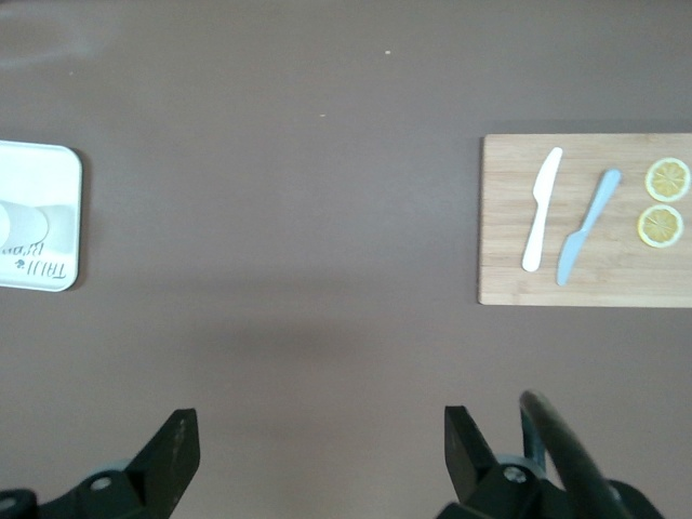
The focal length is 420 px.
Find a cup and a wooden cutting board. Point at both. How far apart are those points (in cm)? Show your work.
Cup: pixel (23, 222), depth ≈ 63.4 cm
Wooden cutting board: pixel (619, 270), depth ≈ 57.8 cm
Gap in the image plane ≈ 87.8 cm
Depth gap = 63.4 - 57.8 = 5.6 cm
Straight-line distance = sqrt(gap in the image plane^2 + depth gap^2) = sqrt(87.8^2 + 5.6^2) = 88.0 cm
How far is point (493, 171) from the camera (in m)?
0.58
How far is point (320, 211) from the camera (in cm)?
61.0
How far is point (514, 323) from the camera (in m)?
0.60
